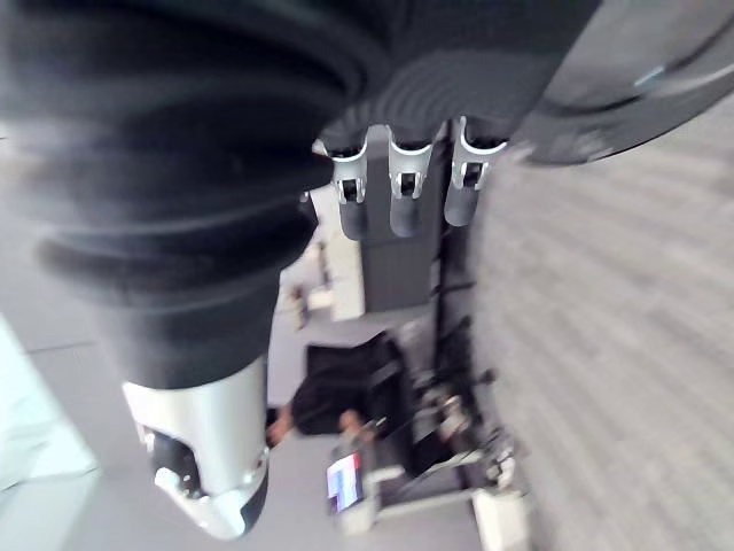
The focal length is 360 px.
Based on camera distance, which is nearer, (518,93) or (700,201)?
(518,93)

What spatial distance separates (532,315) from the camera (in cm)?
138.5

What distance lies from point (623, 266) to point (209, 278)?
1171mm

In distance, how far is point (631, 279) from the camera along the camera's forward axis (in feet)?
3.102

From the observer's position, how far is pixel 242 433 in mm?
105

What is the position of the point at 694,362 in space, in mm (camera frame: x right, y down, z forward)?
(783, 157, 818)

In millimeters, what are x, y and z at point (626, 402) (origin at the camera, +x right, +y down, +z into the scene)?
(766, 302, 1004)

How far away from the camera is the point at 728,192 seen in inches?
27.91

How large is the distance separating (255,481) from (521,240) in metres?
1.464

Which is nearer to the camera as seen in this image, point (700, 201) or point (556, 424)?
point (700, 201)

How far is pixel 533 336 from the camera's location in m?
1.394

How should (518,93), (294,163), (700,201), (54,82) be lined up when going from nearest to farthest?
(54,82), (294,163), (518,93), (700,201)

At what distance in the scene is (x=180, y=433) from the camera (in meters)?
0.097

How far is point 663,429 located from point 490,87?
1175 millimetres

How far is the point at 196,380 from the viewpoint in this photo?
88mm

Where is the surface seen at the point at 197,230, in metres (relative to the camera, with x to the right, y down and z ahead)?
(-0.028, -0.012, 0.068)

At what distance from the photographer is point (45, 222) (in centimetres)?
6.1

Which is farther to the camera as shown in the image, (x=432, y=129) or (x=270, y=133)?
(x=432, y=129)

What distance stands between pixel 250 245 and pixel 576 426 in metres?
1.463

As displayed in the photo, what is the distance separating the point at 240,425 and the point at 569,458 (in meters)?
1.527

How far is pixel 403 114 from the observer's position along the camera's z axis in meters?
0.104

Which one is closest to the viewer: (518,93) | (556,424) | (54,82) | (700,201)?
(54,82)

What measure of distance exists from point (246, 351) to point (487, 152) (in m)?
0.117
